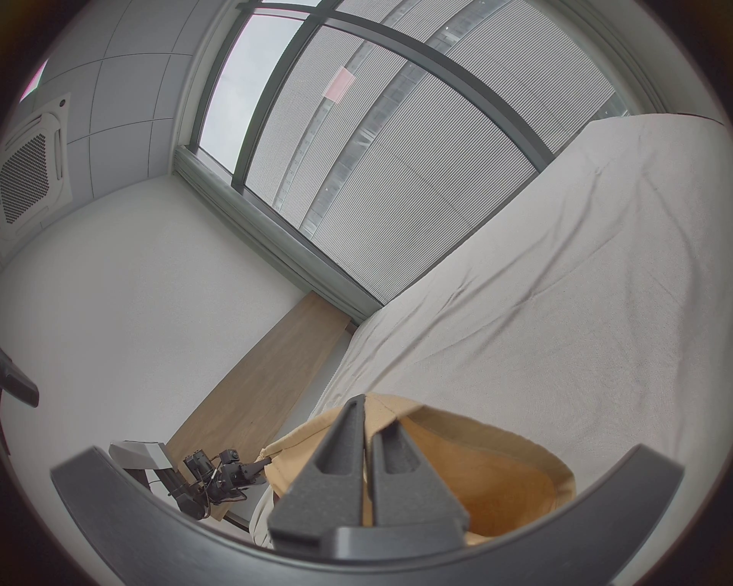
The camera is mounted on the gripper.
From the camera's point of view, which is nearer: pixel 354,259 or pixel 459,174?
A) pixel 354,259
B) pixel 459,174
B)

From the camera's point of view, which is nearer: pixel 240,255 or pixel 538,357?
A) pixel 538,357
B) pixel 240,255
A)

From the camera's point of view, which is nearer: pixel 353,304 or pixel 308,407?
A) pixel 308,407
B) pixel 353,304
A)

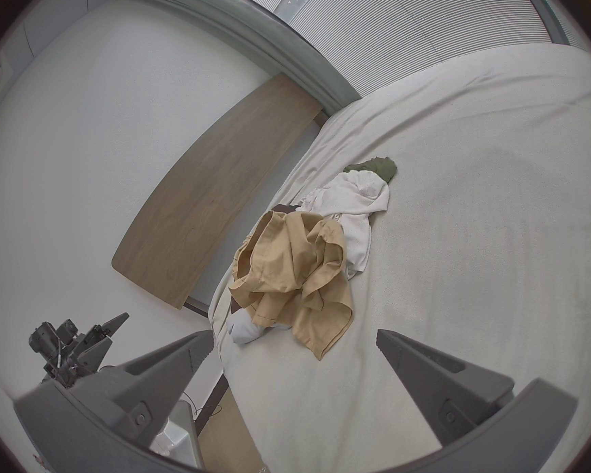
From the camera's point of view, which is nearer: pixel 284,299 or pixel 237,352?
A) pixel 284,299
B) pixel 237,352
A)

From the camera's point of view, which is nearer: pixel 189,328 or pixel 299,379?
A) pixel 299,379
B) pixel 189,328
A)

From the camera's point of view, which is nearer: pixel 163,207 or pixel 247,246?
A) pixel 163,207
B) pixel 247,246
B)

